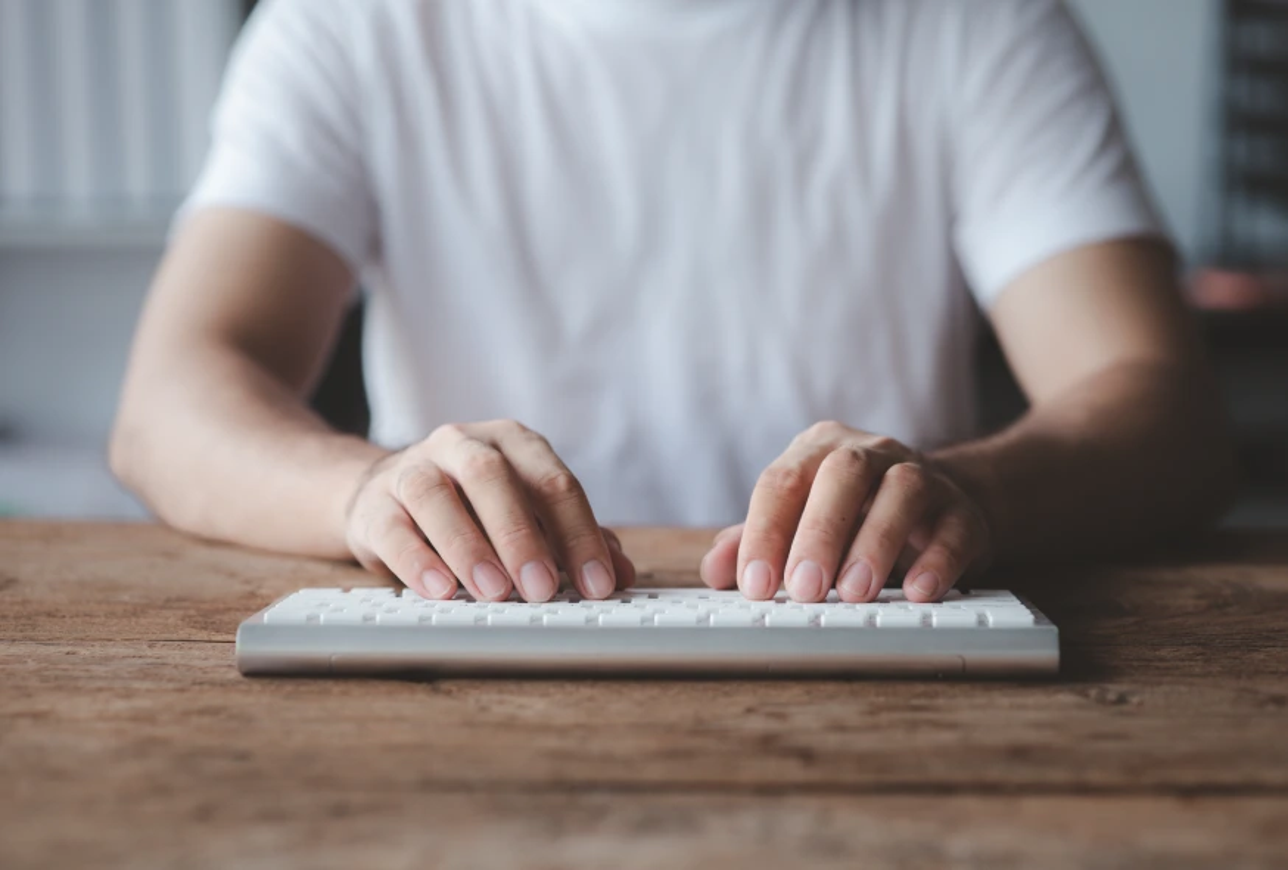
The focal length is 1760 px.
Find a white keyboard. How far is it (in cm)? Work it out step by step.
Position in the image: (644, 634)
Opposite edges: (238, 634), (1057, 640)
Span in the image = sqrt((1057 - 238)^2 + (640 - 634)^2) = 819 px
True span ≈ 28.0 cm
Distance from the camera = focal length * true span / span in the image = 1760 * 28.0 / 819 = 60.2 cm
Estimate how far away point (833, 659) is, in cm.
59.8
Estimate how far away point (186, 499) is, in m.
0.860
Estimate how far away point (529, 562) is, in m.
0.652
